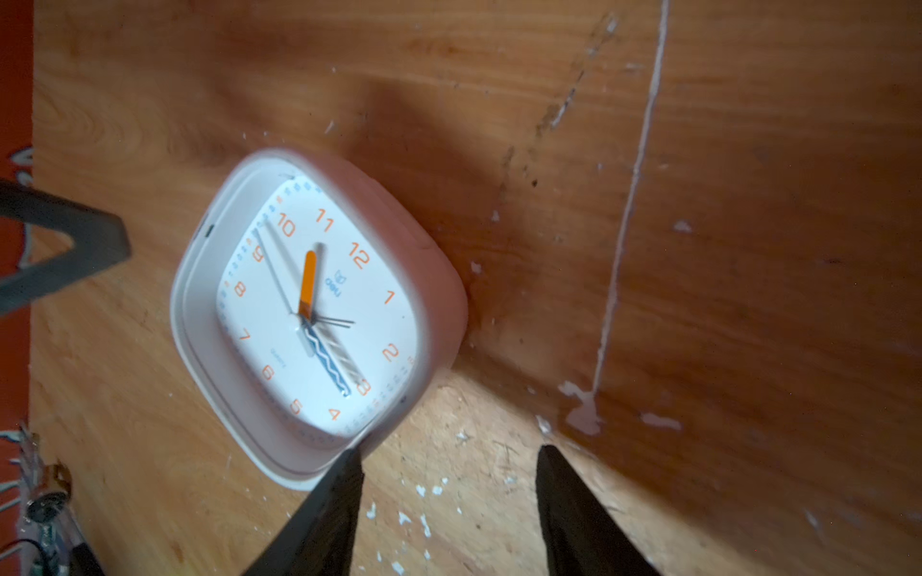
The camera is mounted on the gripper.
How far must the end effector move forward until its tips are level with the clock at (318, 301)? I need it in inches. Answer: Roughly 2.1 inches.
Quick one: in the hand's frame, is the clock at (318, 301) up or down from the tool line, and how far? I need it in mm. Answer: Up: 21 millimeters.
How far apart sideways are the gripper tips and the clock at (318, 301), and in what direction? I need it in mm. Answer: Left: 57 millimeters.
